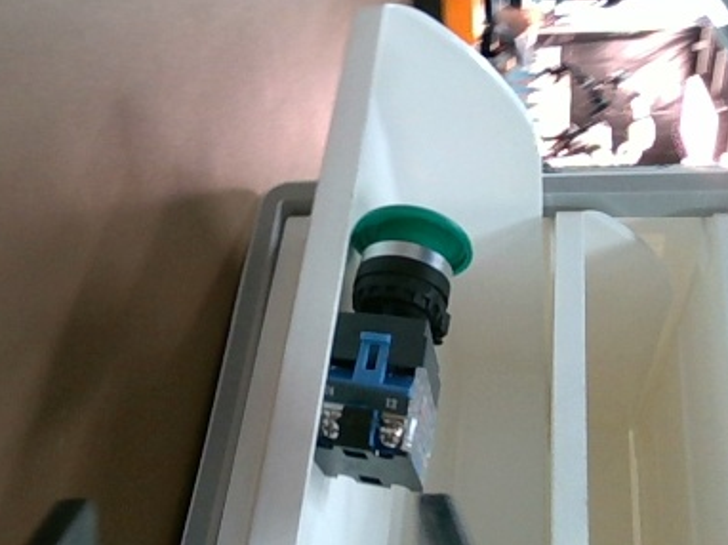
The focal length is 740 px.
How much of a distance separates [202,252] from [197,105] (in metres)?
0.06

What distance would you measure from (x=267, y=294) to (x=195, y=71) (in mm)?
109

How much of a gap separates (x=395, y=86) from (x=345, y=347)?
11.1 centimetres

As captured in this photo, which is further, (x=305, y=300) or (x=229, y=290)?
(x=229, y=290)

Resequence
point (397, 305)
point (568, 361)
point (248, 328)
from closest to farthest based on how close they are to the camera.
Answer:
point (397, 305)
point (568, 361)
point (248, 328)

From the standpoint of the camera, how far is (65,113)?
220 mm

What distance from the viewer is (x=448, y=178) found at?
299 mm

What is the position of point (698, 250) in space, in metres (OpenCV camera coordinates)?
(0.157, -0.011, 0.360)

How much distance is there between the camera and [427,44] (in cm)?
26.6

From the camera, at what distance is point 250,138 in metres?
0.36

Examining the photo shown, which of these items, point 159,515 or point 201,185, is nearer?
point 159,515

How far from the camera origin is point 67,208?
0.733ft

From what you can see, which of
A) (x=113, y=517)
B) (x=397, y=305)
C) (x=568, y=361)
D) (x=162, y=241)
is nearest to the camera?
(x=397, y=305)

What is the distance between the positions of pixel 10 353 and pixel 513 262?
0.22 meters

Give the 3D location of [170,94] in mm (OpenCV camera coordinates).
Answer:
(-76, -70, 284)

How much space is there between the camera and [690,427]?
37.8cm

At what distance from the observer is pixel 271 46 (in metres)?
0.39

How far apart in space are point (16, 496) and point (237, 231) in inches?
6.87

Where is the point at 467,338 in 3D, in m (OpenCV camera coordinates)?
(0.047, 0.030, 0.343)

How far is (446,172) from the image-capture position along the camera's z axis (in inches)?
11.67

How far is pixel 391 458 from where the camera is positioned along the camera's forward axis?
0.20 meters

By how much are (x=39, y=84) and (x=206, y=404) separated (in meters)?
0.17

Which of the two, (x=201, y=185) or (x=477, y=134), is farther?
(x=201, y=185)
